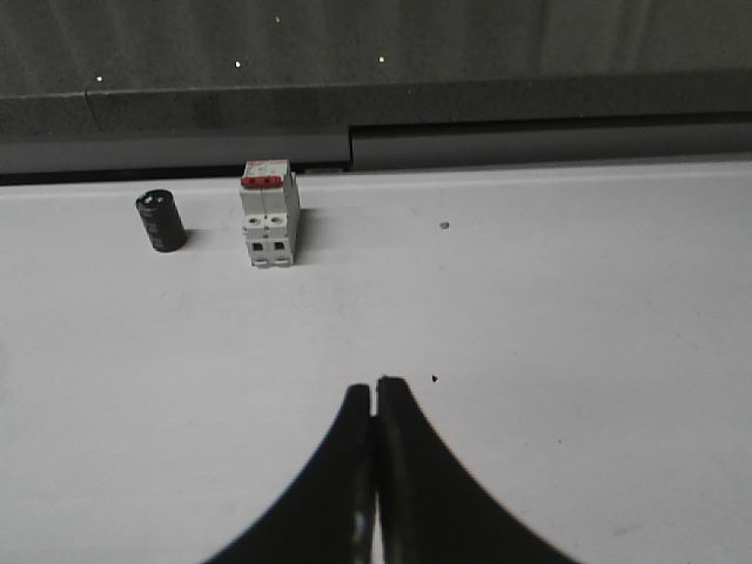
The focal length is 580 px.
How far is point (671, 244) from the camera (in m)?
0.480
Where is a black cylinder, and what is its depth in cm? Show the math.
Position in the image: (155, 206)
Edges: (150, 190), (171, 250)
Span in the image = sqrt((171 - 150)**2 + (250 - 190)**2) = 64 px
Physical span ~ 5.3 cm
Distance = focal length * physical span / span in the image = 580 * 5.3 / 64 = 48.0 cm
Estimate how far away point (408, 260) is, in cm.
48.0
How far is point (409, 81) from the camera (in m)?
0.500
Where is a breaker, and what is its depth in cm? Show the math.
Position in the image: (270, 199)
Edges: (267, 161), (273, 264)
Span in the image = sqrt((273 - 267)**2 + (264 - 161)**2) = 103 px
Physical span ~ 8.4 cm
Distance = focal length * physical span / span in the image = 580 * 8.4 / 103 = 47.3 cm
